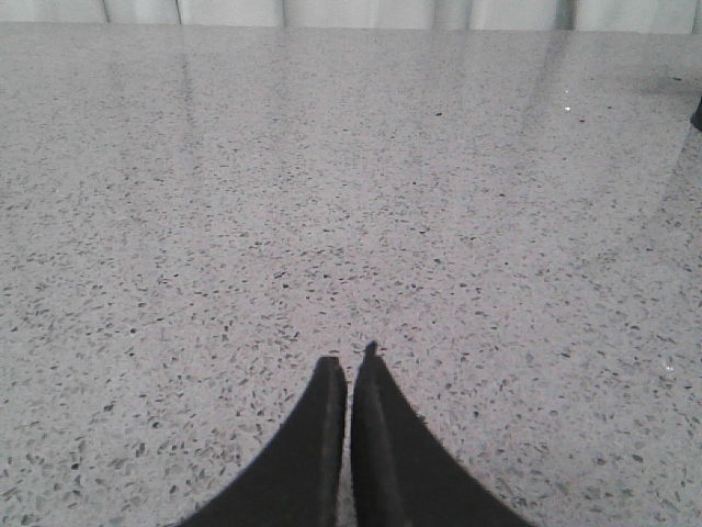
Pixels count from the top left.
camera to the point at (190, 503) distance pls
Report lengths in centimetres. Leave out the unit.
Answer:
14.2
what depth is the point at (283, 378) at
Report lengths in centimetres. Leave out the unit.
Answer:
17.7
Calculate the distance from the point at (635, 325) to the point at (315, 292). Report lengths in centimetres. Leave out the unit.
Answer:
12.0
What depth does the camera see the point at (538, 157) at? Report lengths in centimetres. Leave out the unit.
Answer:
31.8
